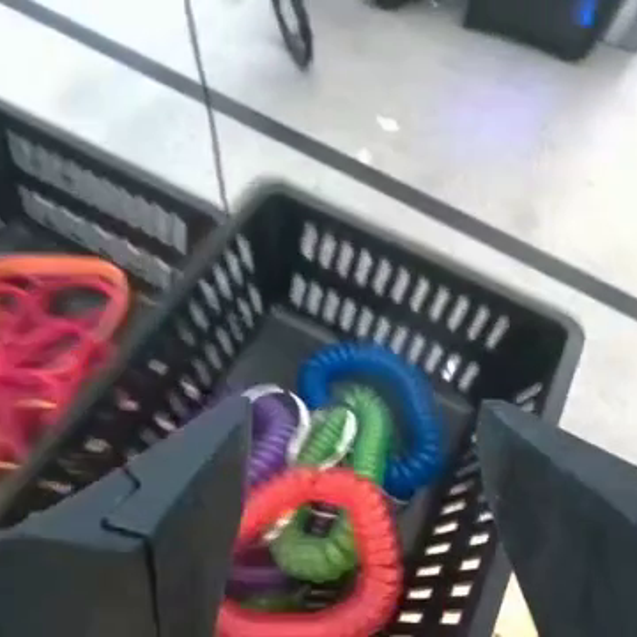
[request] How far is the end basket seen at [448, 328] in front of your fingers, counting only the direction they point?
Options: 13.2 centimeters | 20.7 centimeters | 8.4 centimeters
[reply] 8.4 centimeters
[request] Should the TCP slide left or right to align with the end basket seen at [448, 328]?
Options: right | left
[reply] right
